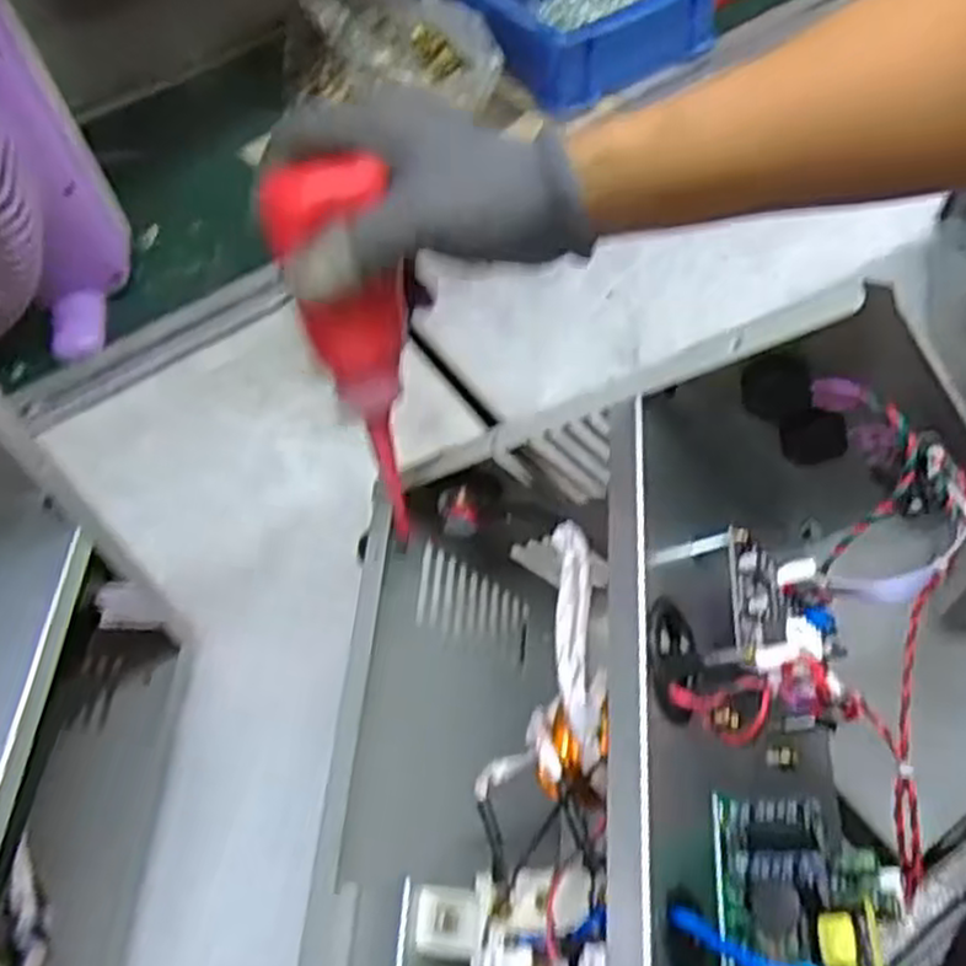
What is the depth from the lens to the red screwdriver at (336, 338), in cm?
38.9
